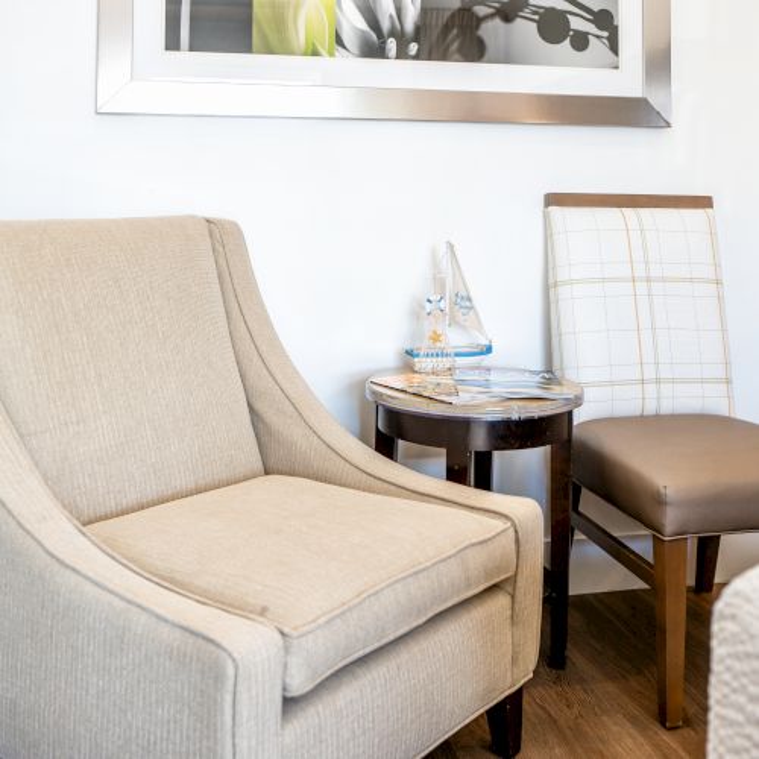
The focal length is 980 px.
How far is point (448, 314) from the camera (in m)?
2.283
